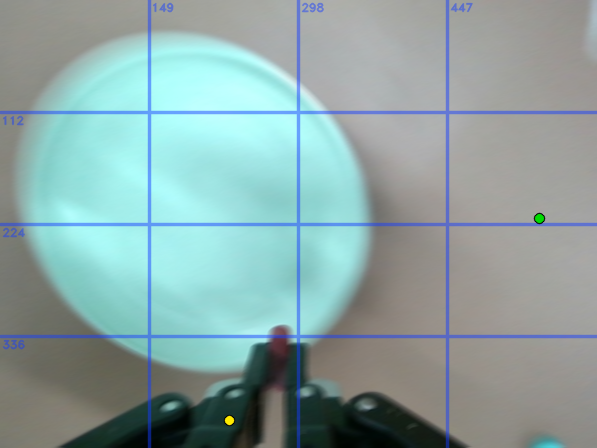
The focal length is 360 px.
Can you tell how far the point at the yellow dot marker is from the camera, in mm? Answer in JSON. {"estimate_mm": 101}
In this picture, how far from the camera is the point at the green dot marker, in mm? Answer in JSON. {"estimate_mm": 226}
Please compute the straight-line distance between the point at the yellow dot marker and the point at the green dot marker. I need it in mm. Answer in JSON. {"estimate_mm": 219}
